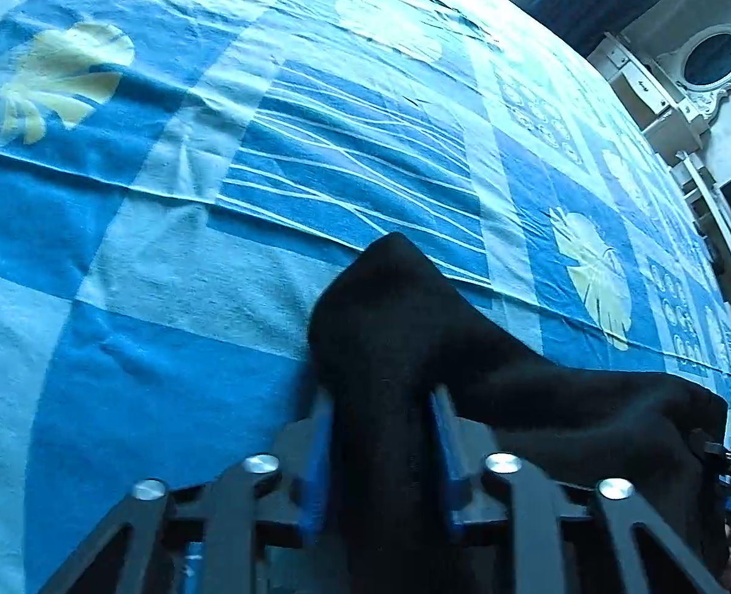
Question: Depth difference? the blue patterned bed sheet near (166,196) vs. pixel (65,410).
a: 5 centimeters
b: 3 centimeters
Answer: a: 5 centimeters

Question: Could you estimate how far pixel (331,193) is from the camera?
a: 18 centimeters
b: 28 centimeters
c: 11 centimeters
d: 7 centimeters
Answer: a: 18 centimeters

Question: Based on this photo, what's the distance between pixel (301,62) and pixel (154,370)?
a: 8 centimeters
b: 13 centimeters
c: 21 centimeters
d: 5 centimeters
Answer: c: 21 centimeters

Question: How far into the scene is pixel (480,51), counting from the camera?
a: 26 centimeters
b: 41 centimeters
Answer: b: 41 centimeters

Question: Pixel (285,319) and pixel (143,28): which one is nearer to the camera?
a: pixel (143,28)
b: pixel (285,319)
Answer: b: pixel (285,319)

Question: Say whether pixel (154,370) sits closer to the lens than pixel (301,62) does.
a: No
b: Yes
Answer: b: Yes

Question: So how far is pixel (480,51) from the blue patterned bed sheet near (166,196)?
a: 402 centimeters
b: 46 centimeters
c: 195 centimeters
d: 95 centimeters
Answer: b: 46 centimeters

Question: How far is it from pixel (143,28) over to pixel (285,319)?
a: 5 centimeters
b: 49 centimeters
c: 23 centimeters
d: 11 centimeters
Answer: c: 23 centimeters

